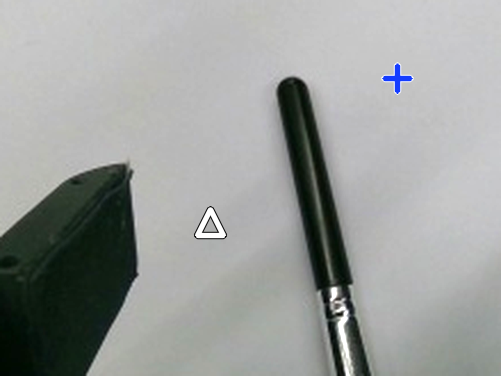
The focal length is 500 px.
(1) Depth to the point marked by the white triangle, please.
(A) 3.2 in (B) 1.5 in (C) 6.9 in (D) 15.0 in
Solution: C
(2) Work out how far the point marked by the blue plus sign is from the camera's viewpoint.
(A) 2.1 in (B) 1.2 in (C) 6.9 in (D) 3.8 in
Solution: C
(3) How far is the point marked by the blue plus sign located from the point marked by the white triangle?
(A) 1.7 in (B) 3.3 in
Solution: B
